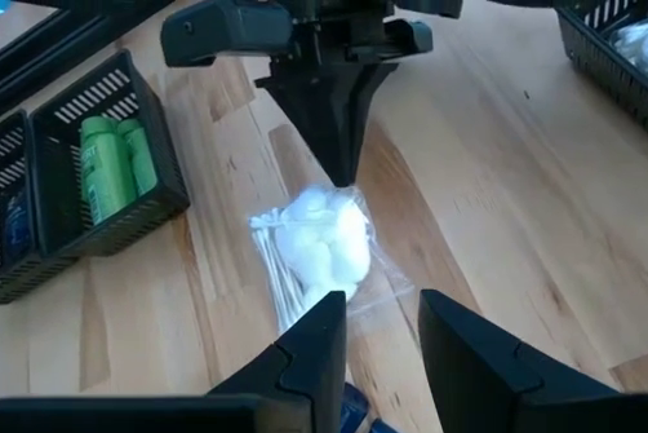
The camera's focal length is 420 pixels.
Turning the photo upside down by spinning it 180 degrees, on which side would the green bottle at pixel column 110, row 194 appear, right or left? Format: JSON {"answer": "right"}
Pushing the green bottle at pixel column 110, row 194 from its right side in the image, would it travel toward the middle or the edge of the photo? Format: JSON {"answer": "the edge"}
